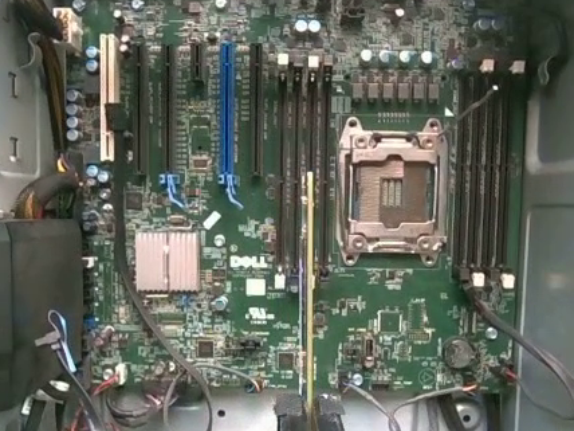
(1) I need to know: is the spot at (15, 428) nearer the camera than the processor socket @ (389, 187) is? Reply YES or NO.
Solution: YES.
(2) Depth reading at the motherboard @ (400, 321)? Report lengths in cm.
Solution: It's about 38.0 centimeters away.
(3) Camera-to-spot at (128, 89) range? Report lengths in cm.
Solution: 37.4 centimeters.
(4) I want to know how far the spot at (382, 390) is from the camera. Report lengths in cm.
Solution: Maybe 37.9 centimeters.
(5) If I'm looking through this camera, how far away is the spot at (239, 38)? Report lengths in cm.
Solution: It's 37.5 centimeters away.
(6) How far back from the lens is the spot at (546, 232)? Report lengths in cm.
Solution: It's 34.8 centimeters away.
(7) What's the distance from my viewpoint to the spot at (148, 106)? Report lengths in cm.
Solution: 37.2 centimeters or so.
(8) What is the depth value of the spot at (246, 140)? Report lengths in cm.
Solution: Looks like 37.6 centimeters.
